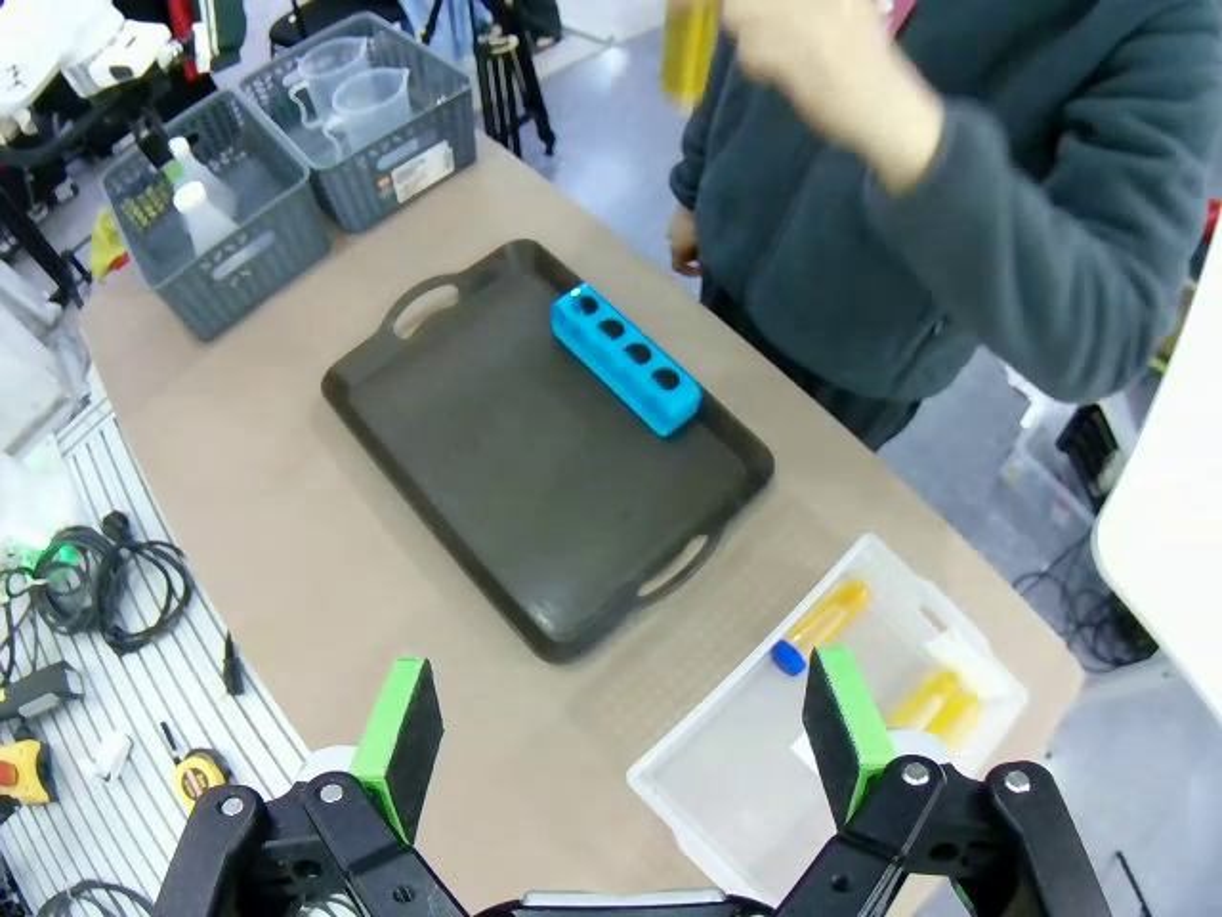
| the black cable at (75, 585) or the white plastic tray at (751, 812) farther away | The black cable. |
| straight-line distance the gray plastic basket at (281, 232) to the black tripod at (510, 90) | 1.09 metres. |
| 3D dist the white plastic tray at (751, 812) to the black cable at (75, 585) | 0.87 metres. |
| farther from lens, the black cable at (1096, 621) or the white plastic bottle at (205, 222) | The black cable. |
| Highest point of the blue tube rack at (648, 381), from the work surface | 0.06 metres. |
